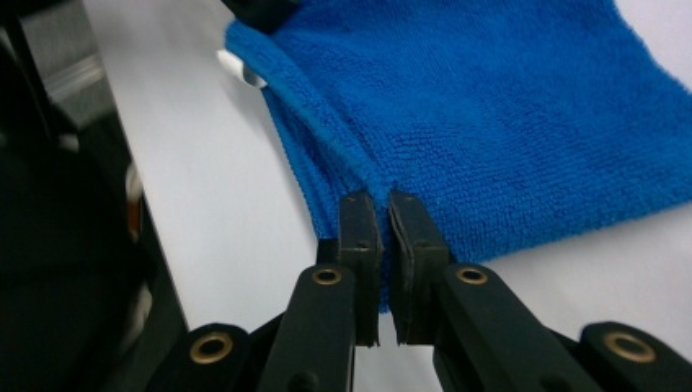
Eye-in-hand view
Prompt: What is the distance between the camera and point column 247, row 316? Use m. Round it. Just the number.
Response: 0.13

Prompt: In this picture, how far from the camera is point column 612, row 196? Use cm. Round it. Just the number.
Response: 10

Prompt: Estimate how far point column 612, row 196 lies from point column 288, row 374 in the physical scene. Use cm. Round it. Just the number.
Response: 11

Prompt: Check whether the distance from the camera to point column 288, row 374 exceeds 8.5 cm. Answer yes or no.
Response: no

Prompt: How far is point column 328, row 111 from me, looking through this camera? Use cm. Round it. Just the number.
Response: 11

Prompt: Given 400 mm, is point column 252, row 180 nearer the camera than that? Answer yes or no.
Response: yes

